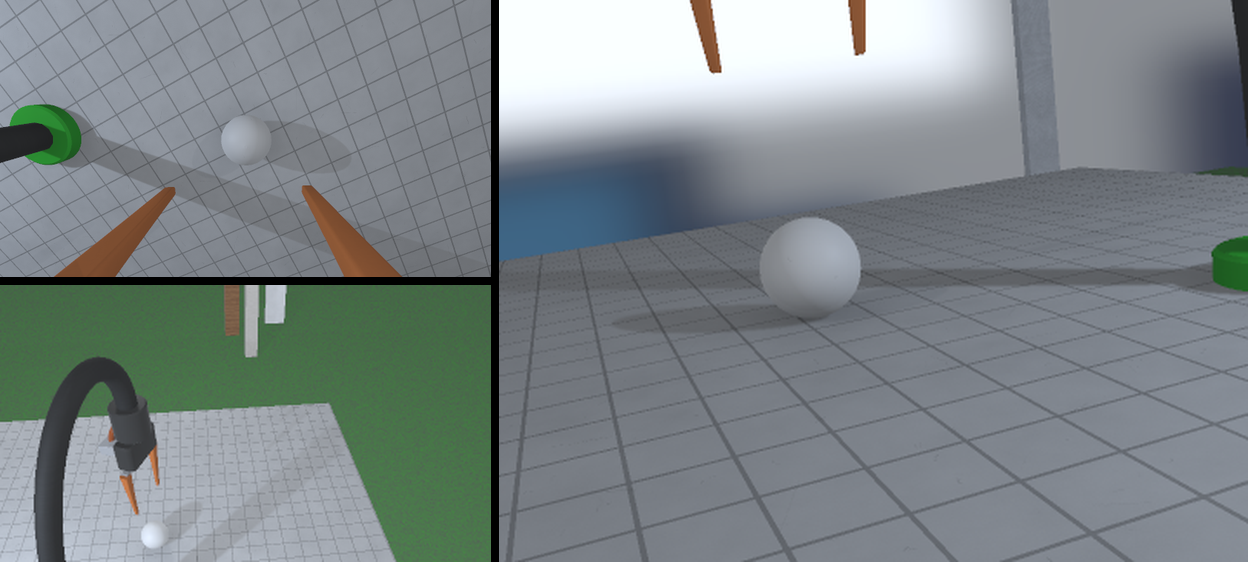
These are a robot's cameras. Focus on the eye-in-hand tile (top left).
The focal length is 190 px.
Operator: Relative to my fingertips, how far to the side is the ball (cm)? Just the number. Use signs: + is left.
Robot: -0.4
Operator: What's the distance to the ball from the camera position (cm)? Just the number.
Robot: 22.5
